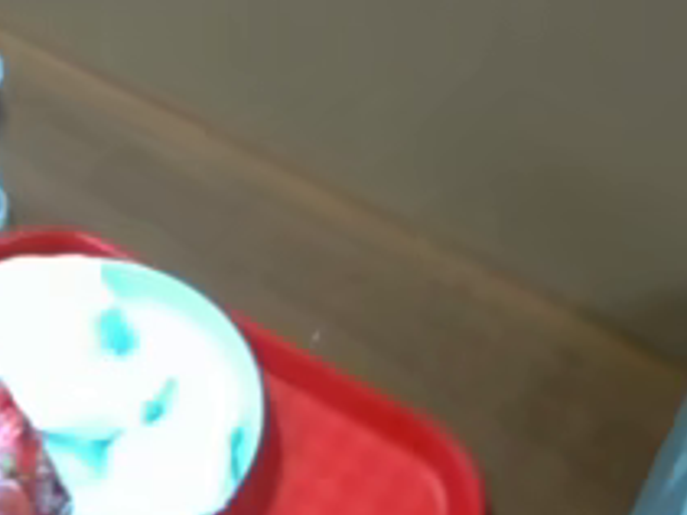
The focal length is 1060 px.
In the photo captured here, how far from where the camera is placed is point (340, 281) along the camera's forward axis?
24.17 inches

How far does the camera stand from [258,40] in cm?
62.1

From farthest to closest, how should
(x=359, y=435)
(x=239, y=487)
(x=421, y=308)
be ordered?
(x=421, y=308)
(x=359, y=435)
(x=239, y=487)

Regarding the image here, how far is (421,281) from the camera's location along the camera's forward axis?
62.4 cm

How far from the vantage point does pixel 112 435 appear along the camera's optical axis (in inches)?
19.65

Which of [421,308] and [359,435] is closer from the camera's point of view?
[359,435]

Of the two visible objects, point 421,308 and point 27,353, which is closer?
point 27,353

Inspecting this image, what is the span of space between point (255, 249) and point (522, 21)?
20.0 centimetres

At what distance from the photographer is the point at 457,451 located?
523 millimetres

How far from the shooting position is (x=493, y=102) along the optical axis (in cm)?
56.5

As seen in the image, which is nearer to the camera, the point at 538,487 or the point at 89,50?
the point at 538,487

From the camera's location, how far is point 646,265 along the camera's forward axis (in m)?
0.582

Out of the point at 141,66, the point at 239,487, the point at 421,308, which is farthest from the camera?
the point at 141,66

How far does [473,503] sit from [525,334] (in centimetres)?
13.2

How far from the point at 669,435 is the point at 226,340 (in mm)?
231

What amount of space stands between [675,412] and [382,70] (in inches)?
9.39

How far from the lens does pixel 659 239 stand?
1.861 feet

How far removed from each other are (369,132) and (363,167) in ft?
0.091

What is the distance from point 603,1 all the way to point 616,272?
15.8 centimetres

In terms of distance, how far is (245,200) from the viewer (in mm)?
648

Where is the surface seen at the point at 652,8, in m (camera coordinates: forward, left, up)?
(0.492, -0.136, 0.112)

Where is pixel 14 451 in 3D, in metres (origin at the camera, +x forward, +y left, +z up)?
(0.465, 0.149, -0.088)

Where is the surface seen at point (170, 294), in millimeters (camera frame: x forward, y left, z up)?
(555, 92, -20)
